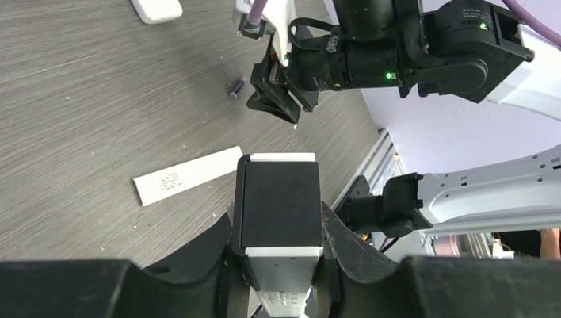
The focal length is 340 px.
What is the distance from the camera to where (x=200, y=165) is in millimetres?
399

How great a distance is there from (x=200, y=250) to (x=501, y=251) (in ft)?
5.243

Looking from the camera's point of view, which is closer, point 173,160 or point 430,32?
point 430,32

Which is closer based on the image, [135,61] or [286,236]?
[286,236]

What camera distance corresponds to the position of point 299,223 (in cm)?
8.8

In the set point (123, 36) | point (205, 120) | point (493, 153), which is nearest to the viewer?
point (123, 36)

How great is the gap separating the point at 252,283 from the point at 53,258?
0.242 meters

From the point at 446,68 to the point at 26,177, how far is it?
353 millimetres

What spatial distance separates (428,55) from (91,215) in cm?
32.4

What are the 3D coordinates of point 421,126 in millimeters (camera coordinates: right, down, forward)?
(330, -76, 791)

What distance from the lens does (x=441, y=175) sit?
511 mm

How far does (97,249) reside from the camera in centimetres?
29.9

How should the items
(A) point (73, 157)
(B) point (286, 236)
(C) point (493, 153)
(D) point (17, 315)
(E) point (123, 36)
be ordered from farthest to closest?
1. (C) point (493, 153)
2. (E) point (123, 36)
3. (A) point (73, 157)
4. (B) point (286, 236)
5. (D) point (17, 315)

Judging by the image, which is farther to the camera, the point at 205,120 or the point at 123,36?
the point at 205,120

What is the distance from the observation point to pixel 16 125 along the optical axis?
10.75 inches

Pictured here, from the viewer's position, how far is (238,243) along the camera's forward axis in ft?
0.282

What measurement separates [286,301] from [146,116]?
0.289 metres

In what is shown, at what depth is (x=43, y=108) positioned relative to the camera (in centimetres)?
29.1

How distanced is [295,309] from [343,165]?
0.523 meters

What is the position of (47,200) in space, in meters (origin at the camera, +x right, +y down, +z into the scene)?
(-0.189, 0.033, 0.278)

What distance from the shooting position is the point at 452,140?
30.37 inches

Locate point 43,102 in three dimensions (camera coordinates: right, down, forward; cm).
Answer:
(-20.1, -4.8, 29.2)

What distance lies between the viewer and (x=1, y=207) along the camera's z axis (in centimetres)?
25.6
